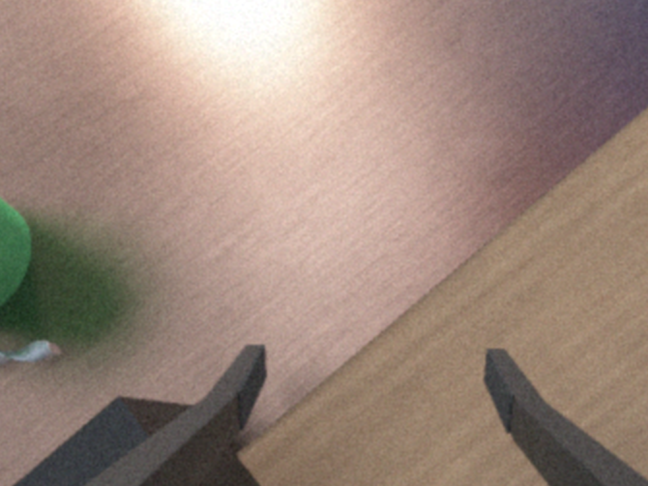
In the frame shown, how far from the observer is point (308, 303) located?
0.605 ft

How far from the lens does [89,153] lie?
223 millimetres

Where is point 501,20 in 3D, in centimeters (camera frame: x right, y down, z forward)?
(7.6, -9.4, 21.5)

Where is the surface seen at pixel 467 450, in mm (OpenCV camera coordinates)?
(48, 69, 157)

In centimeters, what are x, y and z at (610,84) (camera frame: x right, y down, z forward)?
(11.5, -6.4, 19.7)

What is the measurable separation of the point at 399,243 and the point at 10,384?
0.491 feet

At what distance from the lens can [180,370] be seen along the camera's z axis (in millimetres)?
183

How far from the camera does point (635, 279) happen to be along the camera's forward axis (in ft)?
0.551

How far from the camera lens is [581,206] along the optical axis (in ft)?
0.595

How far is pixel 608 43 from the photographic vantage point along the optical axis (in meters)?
0.204

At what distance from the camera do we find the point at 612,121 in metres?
0.191

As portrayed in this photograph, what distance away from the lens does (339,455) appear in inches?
6.45

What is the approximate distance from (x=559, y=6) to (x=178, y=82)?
0.164 m

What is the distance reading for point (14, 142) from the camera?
0.230 m
